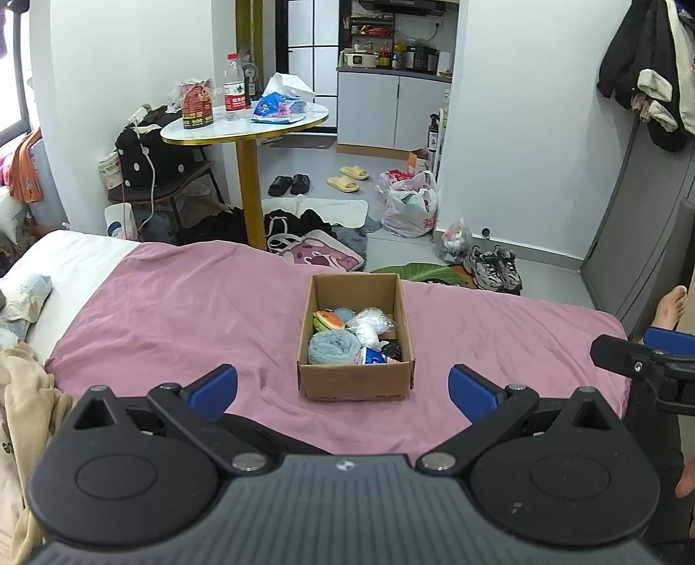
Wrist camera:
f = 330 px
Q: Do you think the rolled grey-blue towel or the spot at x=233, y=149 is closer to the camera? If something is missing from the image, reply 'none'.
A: rolled grey-blue towel
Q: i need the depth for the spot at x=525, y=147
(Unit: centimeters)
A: 120.4
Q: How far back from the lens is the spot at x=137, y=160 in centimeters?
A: 107.7
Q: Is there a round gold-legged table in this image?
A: yes
